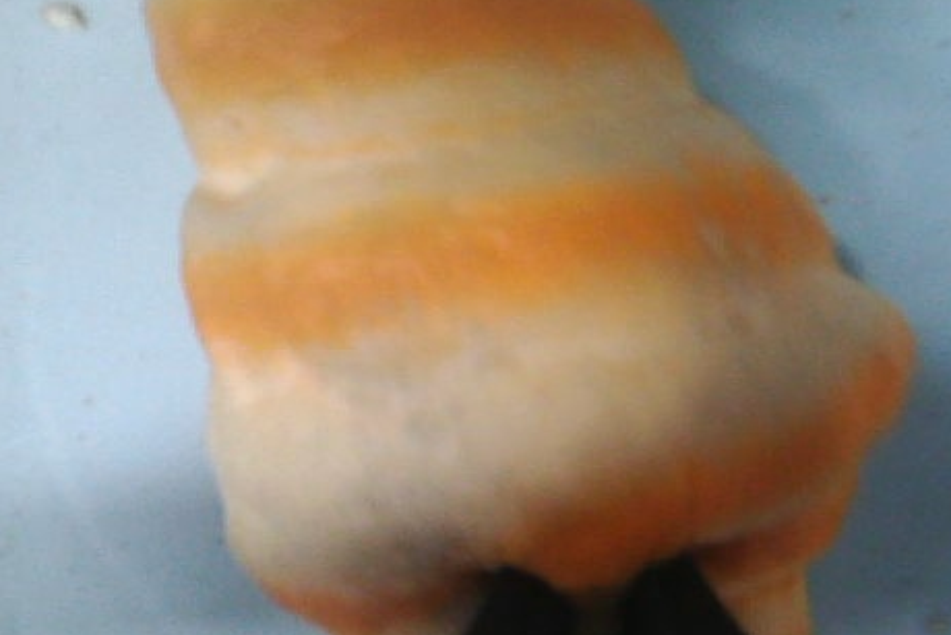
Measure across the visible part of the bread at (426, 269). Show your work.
Actual span ≈ 8.3 cm
Endpoints: (185, 269), (840, 269)
Apparent span = 840 - 185 = 655 px
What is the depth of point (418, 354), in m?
0.104
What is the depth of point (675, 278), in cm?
11.2
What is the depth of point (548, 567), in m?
0.097
